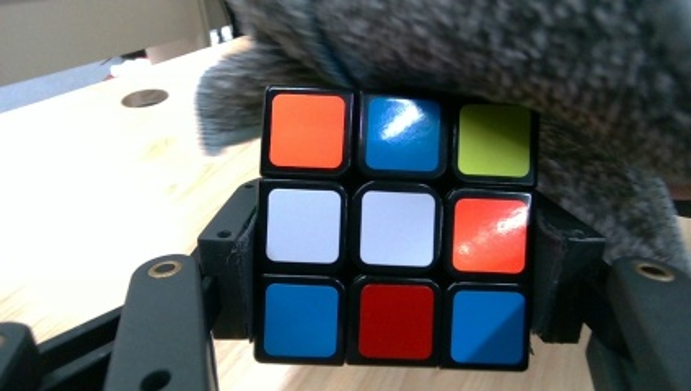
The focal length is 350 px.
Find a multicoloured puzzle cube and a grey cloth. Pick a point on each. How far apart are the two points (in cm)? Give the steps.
Multicoloured puzzle cube: at (391, 274), depth: about 8.1 cm
Grey cloth: at (584, 61), depth: about 7.4 cm
Offset across the image: about 6.1 cm
Depth offset = 8.1 - 7.4 = 0.7 cm
Distance = sqrt(offset across the image^2 + depth offset^2) = sqrt(6.1^2 + 0.7^2) = 6.1 cm
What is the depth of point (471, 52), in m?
0.080
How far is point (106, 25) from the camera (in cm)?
137.1
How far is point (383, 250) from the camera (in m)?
0.081
